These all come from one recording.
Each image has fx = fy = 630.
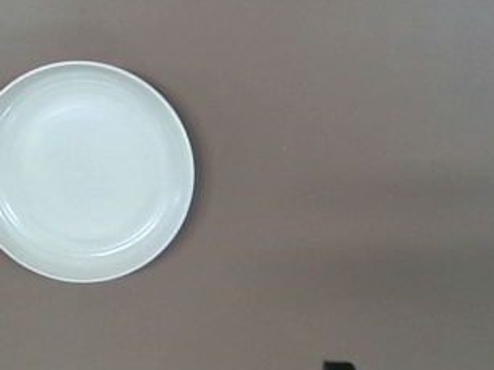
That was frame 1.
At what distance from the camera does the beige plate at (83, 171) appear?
0.552 m
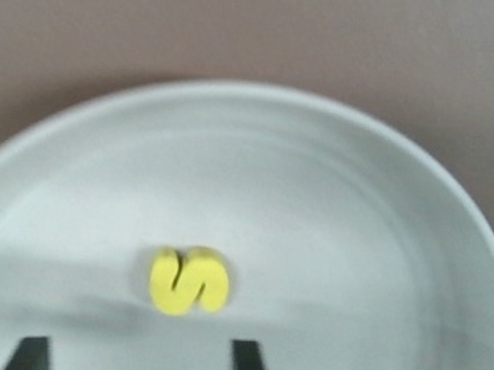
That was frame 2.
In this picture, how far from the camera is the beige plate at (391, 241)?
0.201 m
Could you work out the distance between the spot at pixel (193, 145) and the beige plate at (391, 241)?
0.070 m
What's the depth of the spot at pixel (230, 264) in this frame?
0.199 m
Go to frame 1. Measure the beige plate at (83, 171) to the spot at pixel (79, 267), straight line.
0.089 m
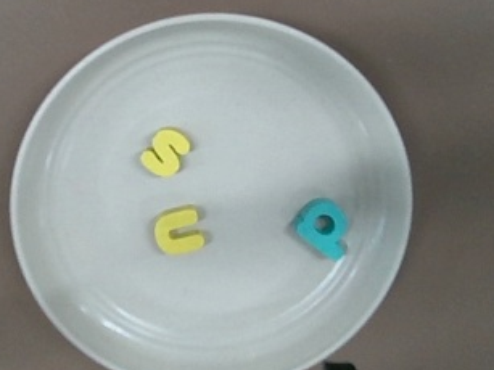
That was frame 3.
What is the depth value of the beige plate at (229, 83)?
0.306 m
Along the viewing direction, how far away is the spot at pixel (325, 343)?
0.342 m
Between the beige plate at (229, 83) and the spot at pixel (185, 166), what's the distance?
0.049 m
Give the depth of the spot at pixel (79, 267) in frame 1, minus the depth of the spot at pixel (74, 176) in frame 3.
0.249 m
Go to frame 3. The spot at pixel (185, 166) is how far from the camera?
0.320 m
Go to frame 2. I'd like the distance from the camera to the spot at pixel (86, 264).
0.190 m
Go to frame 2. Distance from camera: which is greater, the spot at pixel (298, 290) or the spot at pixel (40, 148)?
the spot at pixel (298, 290)
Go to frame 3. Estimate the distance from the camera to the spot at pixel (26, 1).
0.292 m
